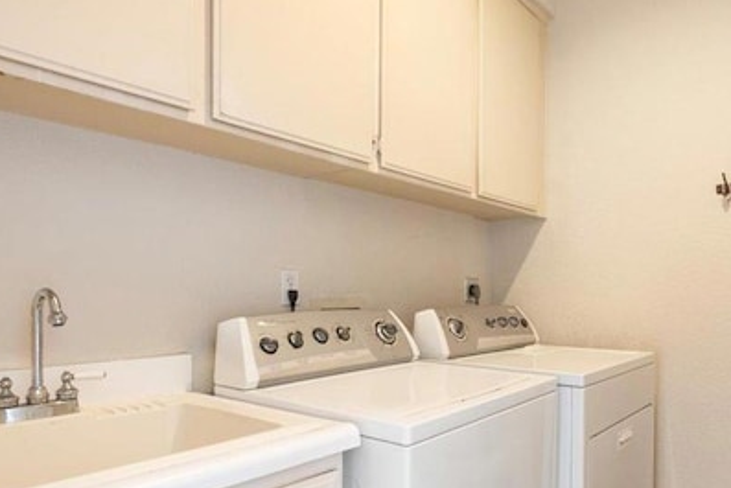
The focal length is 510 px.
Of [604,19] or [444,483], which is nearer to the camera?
[444,483]

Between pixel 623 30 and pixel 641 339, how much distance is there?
1352mm

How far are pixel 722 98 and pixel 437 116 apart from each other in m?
1.17

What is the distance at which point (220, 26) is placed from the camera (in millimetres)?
1244

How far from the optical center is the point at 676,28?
207 centimetres

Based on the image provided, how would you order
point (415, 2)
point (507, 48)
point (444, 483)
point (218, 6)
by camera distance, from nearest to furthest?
1. point (444, 483)
2. point (218, 6)
3. point (415, 2)
4. point (507, 48)

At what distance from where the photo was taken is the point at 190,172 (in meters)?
1.52

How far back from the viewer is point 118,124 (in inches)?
51.3

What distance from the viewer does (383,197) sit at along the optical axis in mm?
2056

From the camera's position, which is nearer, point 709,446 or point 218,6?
point 218,6

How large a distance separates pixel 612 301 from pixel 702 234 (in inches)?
17.7

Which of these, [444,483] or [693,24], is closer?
[444,483]

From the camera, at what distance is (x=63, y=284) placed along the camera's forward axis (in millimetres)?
1280

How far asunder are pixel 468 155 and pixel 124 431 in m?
1.40

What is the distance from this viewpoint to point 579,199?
2288 millimetres

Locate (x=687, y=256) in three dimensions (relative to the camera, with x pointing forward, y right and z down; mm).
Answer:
(1941, 1319, 50)

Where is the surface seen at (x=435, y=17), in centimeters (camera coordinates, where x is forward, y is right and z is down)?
(181, 25, -75)

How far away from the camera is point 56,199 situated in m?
1.29

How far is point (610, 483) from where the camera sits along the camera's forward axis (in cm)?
154

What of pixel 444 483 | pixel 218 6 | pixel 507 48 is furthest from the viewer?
pixel 507 48

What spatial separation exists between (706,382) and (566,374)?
896 mm

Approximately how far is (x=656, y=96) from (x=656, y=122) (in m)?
0.11

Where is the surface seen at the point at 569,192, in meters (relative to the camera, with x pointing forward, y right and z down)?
(2.32, 0.96, -0.24)
